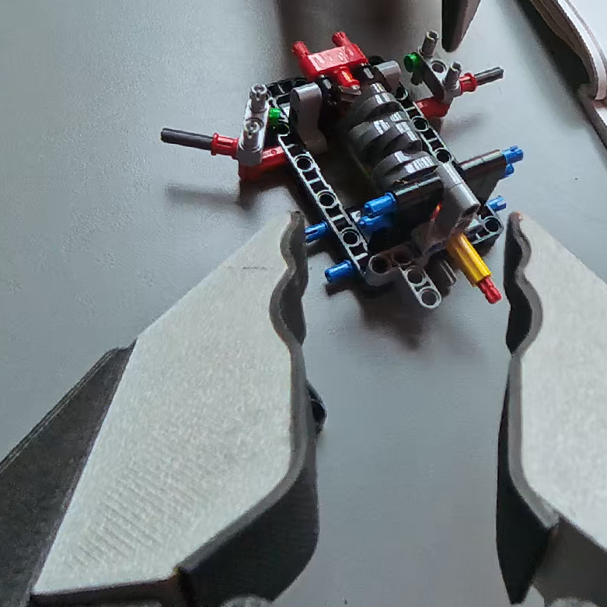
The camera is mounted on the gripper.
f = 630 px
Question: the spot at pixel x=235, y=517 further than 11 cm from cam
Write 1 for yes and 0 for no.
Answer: 0

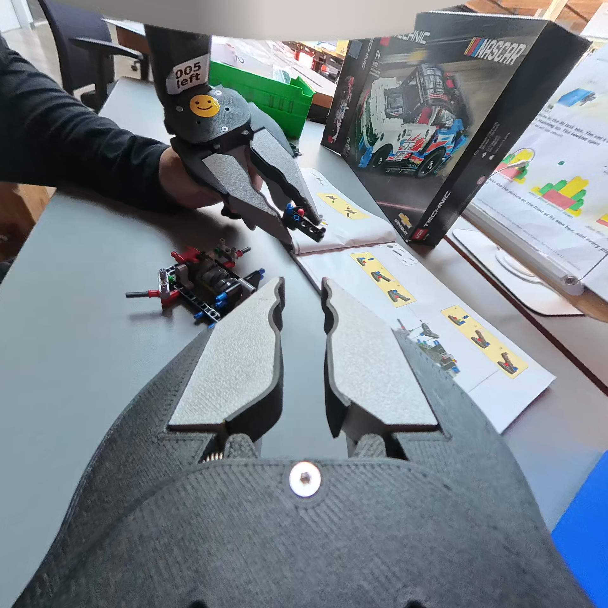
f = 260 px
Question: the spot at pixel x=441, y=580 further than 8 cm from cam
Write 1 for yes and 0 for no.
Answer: 0

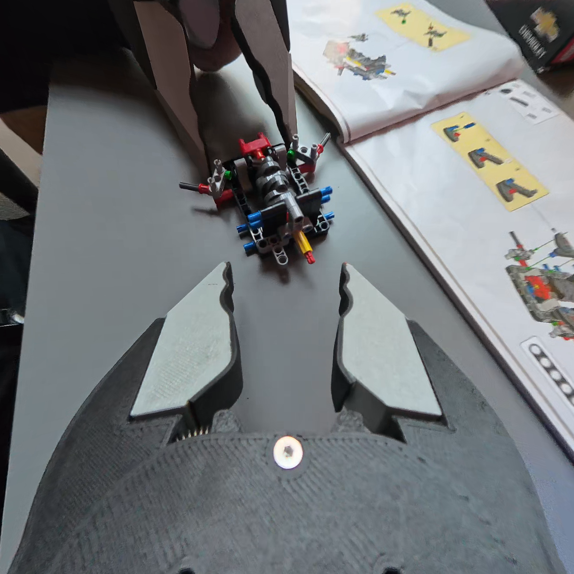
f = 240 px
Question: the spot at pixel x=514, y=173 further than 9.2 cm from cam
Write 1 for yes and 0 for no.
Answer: 1

